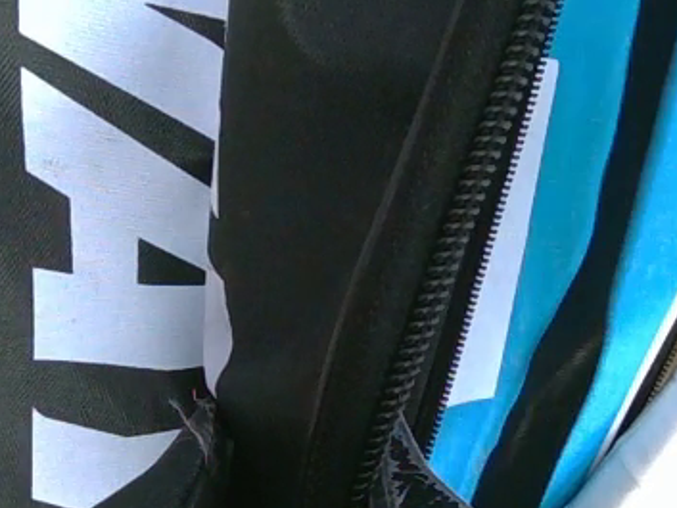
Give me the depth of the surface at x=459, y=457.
Roughly 206 millimeters from the viewpoint.
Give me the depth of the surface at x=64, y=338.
Roughly 165 millimeters from the viewpoint.
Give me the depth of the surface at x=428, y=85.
Roughly 100 millimeters from the viewpoint.
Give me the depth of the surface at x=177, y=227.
Roughly 165 millimeters from the viewpoint.
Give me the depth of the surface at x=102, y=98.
Roughly 153 millimeters from the viewpoint.
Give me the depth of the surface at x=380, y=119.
Roughly 107 millimeters from the viewpoint.
